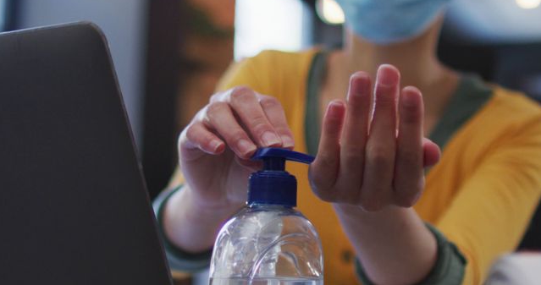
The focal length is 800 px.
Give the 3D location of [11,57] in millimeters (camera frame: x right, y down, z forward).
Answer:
(-186, -61, 588)

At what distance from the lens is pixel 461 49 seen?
5.67 ft

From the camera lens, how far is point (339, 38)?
639 centimetres

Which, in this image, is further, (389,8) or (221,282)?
(389,8)

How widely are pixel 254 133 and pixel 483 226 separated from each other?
0.54 m

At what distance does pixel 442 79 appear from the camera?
129cm

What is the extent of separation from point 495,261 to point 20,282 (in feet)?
1.31

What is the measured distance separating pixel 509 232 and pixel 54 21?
9.14ft

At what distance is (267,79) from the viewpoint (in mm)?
1321

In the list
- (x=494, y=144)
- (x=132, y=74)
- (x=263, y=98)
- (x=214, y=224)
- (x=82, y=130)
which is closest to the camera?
(x=82, y=130)

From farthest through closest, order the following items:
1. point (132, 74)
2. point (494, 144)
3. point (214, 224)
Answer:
point (132, 74) > point (494, 144) > point (214, 224)

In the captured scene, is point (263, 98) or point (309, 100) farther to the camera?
point (309, 100)

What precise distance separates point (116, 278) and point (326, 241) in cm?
62

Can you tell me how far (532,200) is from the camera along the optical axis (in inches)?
47.7

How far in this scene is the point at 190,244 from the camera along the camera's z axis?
3.55 ft

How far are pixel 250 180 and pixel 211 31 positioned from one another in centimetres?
346

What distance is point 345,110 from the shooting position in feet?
1.92

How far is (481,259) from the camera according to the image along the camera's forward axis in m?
1.04

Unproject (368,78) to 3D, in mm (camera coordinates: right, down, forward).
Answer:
(68, -45, 557)

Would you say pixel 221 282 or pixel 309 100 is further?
pixel 309 100

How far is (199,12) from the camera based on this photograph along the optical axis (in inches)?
154

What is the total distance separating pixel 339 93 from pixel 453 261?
468 mm

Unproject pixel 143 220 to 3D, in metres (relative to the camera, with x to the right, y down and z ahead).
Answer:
(-0.09, 0.05, 0.56)
